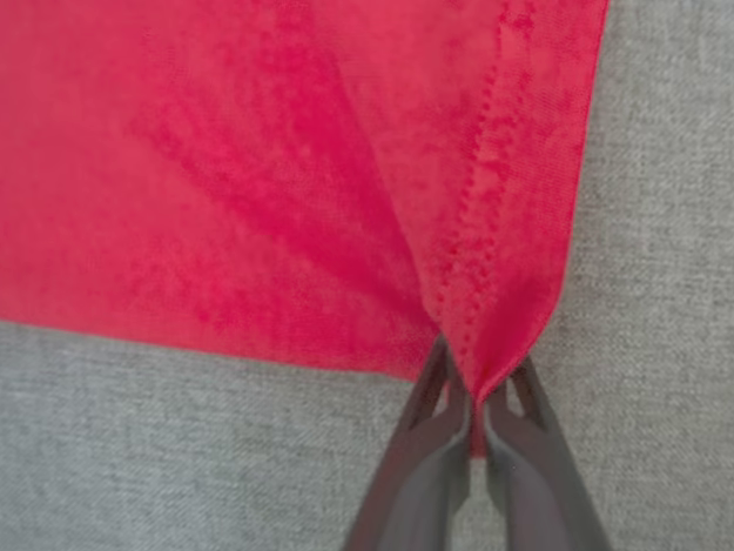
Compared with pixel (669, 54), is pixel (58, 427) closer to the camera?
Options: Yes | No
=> No
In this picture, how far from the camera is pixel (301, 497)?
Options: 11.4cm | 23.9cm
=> 11.4cm
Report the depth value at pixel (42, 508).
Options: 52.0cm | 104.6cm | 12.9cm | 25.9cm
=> 12.9cm
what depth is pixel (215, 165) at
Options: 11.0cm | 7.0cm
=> 11.0cm
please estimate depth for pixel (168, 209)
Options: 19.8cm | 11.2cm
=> 11.2cm
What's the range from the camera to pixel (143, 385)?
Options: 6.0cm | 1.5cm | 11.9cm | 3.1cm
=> 11.9cm
